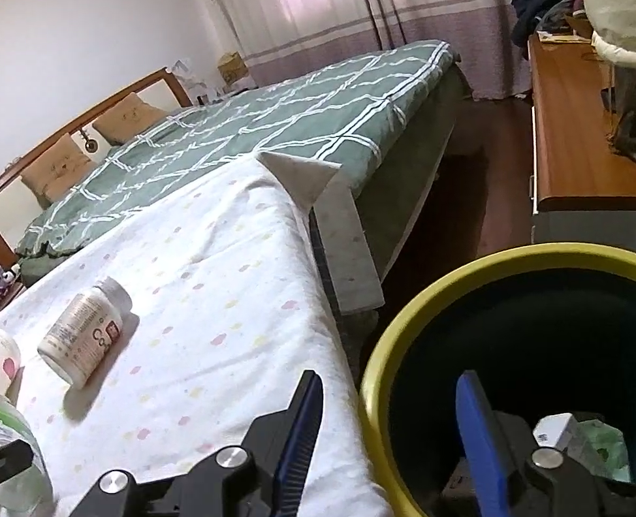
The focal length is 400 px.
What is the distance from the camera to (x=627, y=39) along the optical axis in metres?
0.214

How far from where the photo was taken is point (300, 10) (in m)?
2.755

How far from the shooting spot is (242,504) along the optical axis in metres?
0.068

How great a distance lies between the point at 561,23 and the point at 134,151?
7.879ft

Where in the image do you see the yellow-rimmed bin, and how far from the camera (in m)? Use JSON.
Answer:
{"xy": [556, 405], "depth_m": 0.311}

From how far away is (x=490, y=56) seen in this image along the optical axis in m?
2.282

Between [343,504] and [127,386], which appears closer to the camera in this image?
[343,504]

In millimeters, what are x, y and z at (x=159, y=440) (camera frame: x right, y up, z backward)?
(-92, -97, -193)

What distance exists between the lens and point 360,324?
2.158ft

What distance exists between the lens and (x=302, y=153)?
1.001 metres

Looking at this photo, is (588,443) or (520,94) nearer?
(588,443)

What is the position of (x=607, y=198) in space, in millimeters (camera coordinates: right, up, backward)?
(403, 93, -455)

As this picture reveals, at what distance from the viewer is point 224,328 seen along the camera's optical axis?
247mm

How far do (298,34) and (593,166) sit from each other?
295.1 cm

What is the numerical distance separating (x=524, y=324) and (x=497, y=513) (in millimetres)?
254

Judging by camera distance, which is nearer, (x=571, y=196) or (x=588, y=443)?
(x=588, y=443)

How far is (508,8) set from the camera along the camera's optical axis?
2043 millimetres

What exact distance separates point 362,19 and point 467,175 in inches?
63.67
